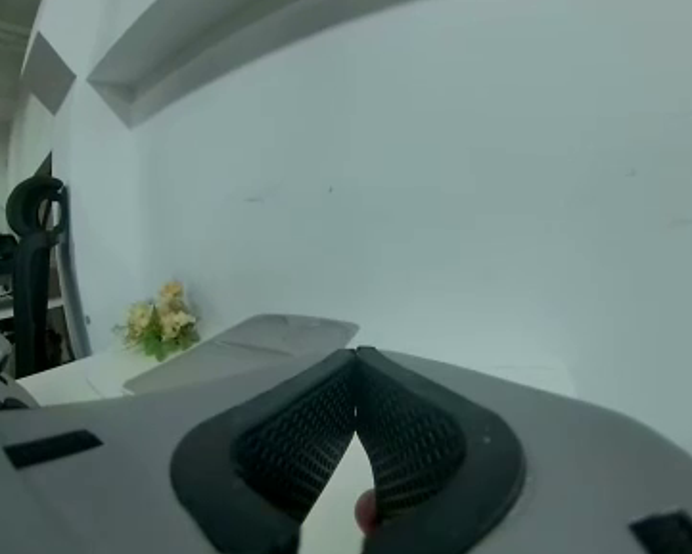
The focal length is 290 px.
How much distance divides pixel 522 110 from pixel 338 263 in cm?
35.2

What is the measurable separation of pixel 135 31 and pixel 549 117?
848mm

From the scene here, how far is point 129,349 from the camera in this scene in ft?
1.713

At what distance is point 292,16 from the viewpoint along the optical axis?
38.9 centimetres

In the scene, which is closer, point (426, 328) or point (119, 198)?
point (426, 328)

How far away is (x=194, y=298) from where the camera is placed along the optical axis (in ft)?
2.293

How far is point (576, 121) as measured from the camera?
0.859 feet

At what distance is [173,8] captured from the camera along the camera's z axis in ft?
1.266

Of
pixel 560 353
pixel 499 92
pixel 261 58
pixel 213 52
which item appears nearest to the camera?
pixel 499 92

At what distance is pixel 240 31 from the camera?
17.62 inches

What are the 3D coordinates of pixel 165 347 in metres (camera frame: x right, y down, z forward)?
(-0.353, 0.152, 0.534)

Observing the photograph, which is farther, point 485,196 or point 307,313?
point 307,313

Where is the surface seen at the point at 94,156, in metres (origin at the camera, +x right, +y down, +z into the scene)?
(-0.753, -0.314, 0.652)

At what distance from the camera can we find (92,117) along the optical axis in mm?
616

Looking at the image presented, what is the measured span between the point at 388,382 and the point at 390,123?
38.0cm

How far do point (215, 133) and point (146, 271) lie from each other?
0.524 metres

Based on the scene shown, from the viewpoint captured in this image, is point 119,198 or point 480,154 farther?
point 119,198

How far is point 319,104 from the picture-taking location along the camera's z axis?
1.360 ft

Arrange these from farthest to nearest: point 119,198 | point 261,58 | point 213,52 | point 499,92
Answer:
point 119,198
point 213,52
point 261,58
point 499,92

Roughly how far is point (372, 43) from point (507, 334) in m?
0.475

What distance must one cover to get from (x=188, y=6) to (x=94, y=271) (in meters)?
0.758

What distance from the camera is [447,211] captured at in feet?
1.220

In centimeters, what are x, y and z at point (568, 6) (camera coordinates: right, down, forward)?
(29.5, -33.2, 21.0)
